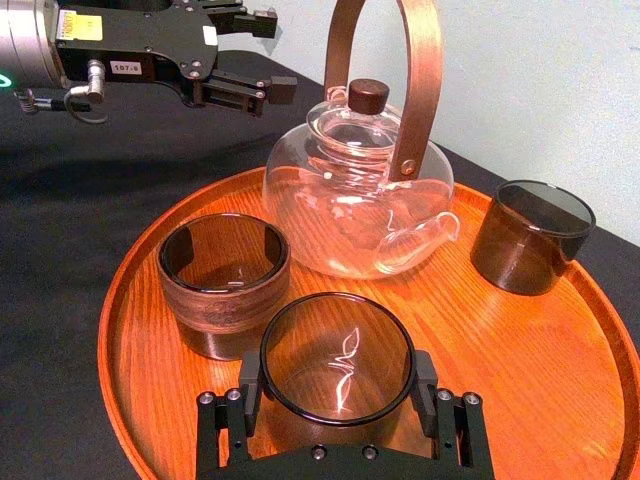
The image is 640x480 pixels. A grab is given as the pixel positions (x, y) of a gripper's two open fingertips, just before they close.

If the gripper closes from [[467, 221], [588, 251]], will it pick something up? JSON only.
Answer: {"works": true}

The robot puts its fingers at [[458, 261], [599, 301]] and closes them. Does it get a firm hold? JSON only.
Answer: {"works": false, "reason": "misses"}

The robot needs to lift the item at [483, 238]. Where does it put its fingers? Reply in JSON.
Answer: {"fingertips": [[470, 214], [592, 261]]}

